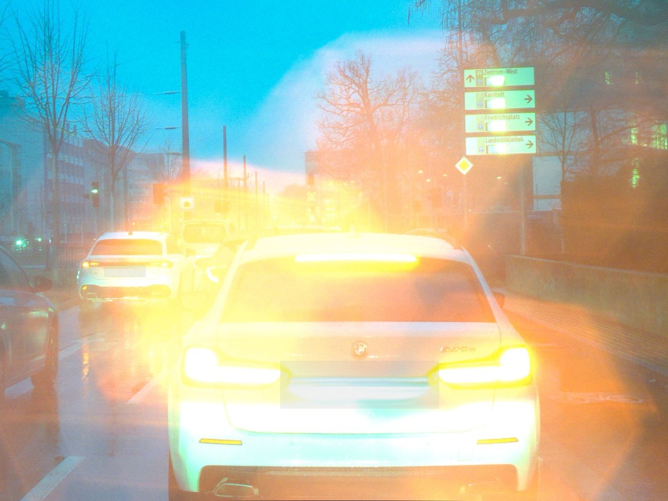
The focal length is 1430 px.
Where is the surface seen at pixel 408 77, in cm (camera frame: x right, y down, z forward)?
(227, -523, 4352)

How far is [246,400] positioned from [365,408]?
0.52 metres

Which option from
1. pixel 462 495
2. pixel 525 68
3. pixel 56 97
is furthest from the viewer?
pixel 525 68

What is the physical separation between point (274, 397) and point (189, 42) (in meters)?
55.5

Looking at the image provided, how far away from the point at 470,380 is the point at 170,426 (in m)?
1.35

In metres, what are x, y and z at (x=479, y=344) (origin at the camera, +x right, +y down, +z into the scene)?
(0.65, 0.41, 6.37)

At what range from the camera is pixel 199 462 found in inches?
251

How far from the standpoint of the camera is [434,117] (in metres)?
36.0

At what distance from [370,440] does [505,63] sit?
37761 millimetres

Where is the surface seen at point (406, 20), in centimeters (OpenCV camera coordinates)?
(219, -692, 4323)

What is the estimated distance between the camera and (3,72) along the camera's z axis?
78.7 ft

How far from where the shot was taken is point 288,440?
6333mm

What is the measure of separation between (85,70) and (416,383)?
28780 millimetres

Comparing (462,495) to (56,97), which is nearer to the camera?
(462,495)

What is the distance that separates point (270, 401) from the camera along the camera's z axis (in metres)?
6.30

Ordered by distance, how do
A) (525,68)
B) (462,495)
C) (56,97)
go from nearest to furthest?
(462,495), (56,97), (525,68)

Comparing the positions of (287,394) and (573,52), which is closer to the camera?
(287,394)

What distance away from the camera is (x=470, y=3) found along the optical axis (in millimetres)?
35543

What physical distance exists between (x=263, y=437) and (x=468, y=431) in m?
0.91

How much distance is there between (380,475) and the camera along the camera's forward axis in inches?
247

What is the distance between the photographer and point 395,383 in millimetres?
6377

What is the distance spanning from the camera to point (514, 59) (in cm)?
4312

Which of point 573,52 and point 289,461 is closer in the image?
point 289,461
